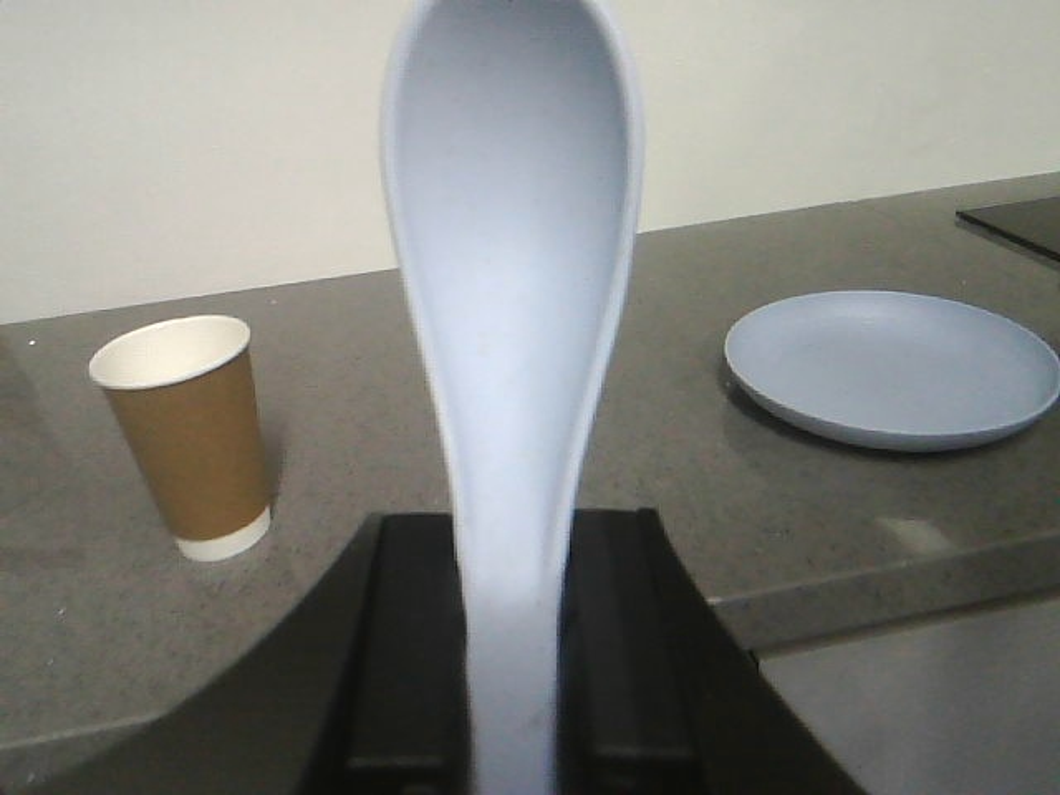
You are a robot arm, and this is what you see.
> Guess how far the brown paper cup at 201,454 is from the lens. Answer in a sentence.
The brown paper cup at 201,454 has a depth from the camera of 47.1 centimetres.
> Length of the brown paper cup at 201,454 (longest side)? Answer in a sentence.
The actual length of the brown paper cup at 201,454 is close to 14.6 centimetres.
